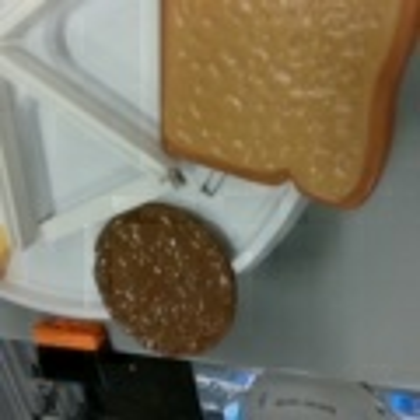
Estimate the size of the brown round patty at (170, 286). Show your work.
True size ~ 7.0 cm
Endpoints: (123, 214), (210, 345)
Size in pixels = sqrt((210 - 123)**2 + (345 - 214)**2) = 157 px
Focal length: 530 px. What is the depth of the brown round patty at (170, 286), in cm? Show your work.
Depth = focal length * true size / size in pixels = 530 * 7.0 / 157 = 23.6 cm
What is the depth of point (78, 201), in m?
0.24
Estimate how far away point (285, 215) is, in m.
0.20
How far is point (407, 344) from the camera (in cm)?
31.9
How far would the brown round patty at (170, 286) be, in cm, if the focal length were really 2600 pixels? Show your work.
Depth = focal length * true size / size in pixels = 2600 * 7.0 / 157 = 115.9 cm
